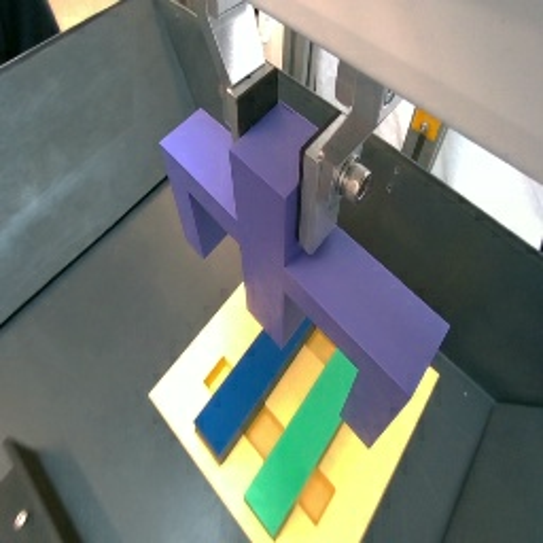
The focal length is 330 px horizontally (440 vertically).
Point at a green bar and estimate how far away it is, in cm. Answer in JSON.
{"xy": [276, 488], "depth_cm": 29.6}
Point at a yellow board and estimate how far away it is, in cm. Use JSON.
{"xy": [342, 497], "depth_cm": 31.6}
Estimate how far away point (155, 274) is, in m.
0.486
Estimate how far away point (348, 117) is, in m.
0.110
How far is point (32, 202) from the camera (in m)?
0.463
